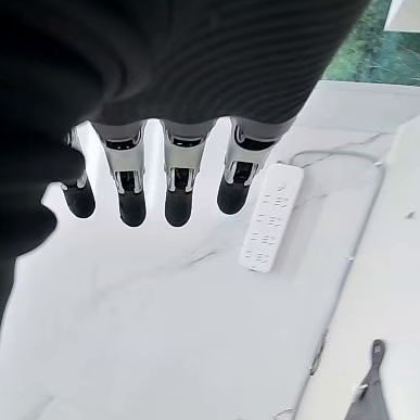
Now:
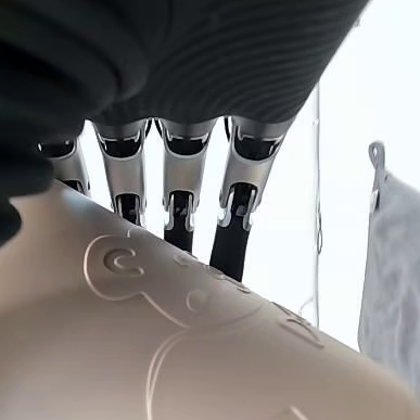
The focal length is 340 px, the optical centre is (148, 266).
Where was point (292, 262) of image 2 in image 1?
[283, 371]
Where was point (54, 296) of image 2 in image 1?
out of view
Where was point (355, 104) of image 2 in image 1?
[382, 281]
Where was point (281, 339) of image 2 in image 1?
out of view
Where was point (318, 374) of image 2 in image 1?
out of view
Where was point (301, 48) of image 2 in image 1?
on the gripper
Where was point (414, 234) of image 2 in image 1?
out of view
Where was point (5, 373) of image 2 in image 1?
out of view
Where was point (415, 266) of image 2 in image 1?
out of view
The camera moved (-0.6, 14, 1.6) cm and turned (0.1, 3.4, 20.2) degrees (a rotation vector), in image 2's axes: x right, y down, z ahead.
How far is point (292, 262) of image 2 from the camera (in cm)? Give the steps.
Match in image 1: (283, 371)
Lens distortion: small
Corrected for the turn = (283, 371) rotated by (-0.1, -3.4, -20.2) degrees = (288, 321)
Parallax in y = 321 - 262 = 59 px
Pixels from centre = 321 - 266 = 55 px
Depth = (focal length * move down - pixels from centre * move ahead) / parallax = (340 * 14 - 55 * 1.6) / 59 = (4760 - 88) / 59 = 4672 / 59 = 79.2 cm
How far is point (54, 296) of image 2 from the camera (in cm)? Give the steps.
Match in image 1: out of view, so can't triangulate
Estimated depth: about 8.7 cm
